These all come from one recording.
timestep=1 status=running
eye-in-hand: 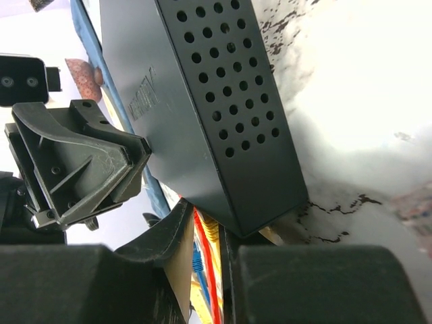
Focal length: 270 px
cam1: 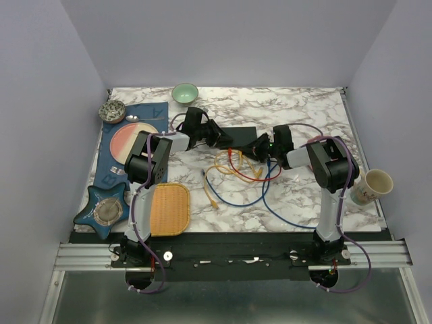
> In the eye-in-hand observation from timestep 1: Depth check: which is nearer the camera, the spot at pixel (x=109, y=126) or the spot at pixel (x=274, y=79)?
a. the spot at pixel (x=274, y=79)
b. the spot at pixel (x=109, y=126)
a
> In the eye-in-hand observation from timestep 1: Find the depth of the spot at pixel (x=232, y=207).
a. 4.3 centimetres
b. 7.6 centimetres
b
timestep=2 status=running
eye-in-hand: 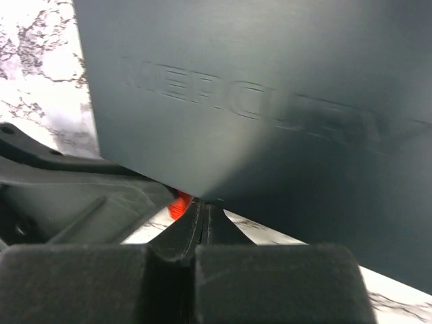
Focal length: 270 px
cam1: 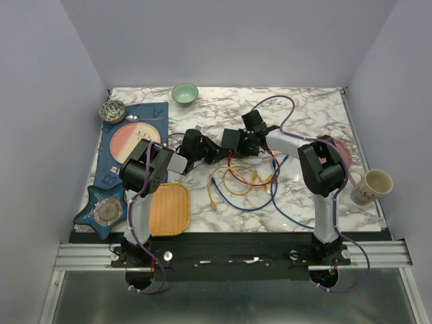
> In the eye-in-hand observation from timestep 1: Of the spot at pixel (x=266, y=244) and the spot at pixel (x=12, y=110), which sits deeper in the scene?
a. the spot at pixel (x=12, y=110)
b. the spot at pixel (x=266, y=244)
a
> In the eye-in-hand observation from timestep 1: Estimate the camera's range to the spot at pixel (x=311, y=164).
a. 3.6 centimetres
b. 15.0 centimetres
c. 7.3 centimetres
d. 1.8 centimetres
c
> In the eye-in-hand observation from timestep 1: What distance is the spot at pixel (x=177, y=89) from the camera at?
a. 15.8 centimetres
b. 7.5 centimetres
b
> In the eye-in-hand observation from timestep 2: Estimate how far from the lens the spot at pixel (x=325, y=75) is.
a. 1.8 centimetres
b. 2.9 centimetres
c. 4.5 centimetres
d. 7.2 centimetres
d
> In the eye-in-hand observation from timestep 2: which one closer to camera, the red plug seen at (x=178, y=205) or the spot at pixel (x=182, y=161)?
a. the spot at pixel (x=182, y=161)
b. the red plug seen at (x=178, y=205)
a
